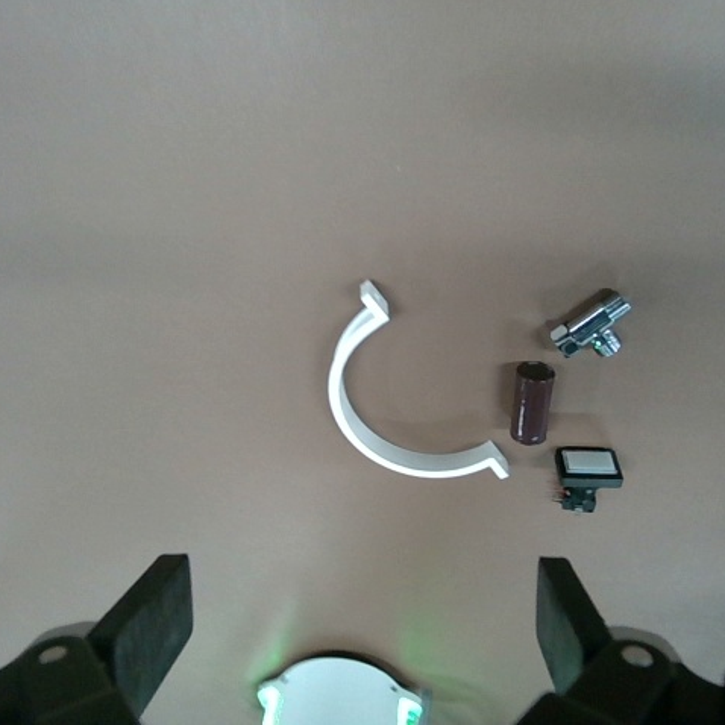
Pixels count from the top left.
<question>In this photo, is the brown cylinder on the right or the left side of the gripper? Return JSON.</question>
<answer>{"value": "right"}</answer>
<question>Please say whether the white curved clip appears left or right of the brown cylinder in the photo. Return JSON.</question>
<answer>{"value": "left"}</answer>
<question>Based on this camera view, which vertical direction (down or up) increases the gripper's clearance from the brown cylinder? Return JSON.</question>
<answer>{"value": "down"}</answer>
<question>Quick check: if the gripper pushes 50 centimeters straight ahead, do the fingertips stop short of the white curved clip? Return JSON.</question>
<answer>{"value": false}</answer>
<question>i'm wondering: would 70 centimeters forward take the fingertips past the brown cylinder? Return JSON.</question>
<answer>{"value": true}</answer>
